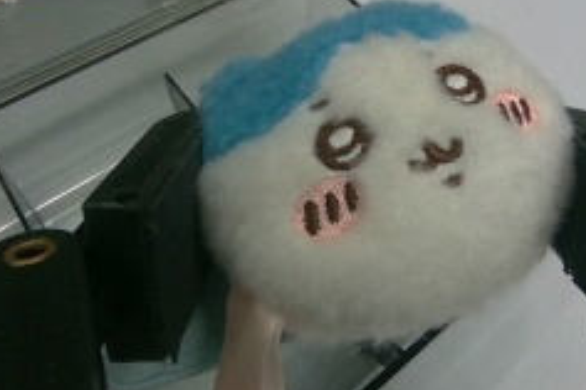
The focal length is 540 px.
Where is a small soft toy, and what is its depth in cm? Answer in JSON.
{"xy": [386, 171], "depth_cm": 6.6}
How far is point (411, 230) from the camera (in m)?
0.06
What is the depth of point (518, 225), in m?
0.07
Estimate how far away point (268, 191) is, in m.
0.07
